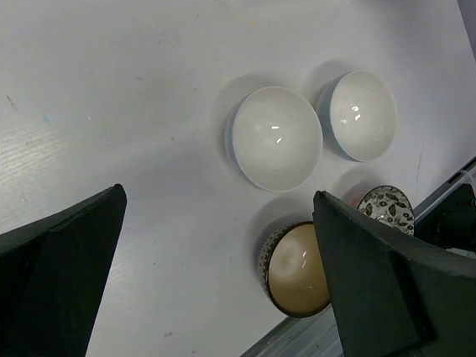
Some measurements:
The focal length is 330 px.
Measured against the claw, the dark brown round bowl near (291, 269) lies right.
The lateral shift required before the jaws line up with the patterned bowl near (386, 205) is 23.2 cm to the right.
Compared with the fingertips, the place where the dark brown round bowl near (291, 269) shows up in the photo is lower.
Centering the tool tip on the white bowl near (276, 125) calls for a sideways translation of 6.0 cm to the right.
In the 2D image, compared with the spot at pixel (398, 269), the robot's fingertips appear higher.
